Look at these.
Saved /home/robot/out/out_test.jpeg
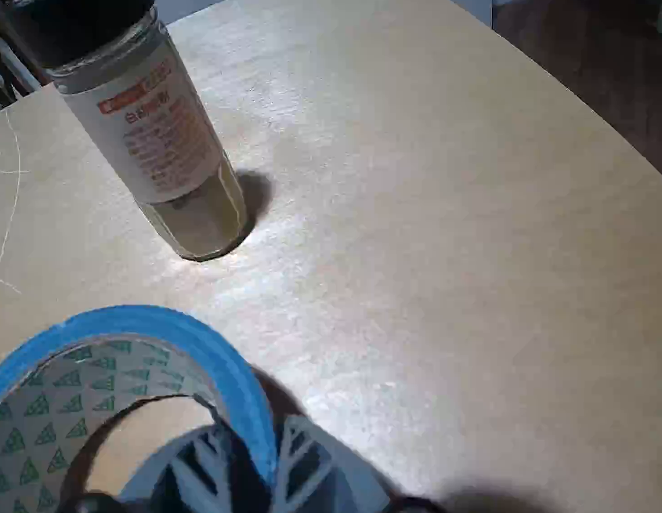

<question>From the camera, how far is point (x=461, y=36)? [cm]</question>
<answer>approximately 26.1 cm</answer>
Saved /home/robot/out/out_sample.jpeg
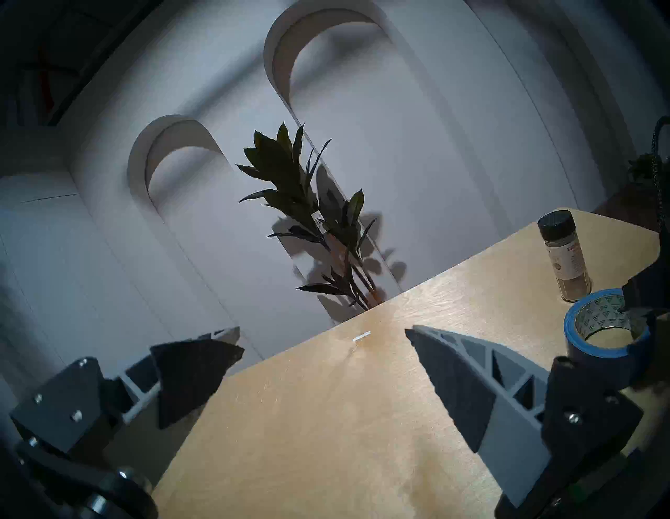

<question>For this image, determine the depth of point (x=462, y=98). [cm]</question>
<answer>approximately 132.3 cm</answer>
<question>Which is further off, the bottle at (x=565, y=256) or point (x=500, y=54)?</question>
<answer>point (x=500, y=54)</answer>
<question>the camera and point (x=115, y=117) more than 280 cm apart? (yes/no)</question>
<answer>no</answer>
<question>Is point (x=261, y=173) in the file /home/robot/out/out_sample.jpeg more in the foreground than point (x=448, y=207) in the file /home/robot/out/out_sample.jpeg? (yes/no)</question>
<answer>yes</answer>
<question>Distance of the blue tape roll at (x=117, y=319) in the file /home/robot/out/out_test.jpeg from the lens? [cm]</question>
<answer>approximately 11.3 cm</answer>
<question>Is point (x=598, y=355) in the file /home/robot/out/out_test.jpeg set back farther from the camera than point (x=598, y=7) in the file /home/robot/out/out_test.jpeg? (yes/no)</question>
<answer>no</answer>
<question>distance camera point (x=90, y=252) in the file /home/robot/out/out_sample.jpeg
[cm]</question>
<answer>approximately 157.8 cm</answer>
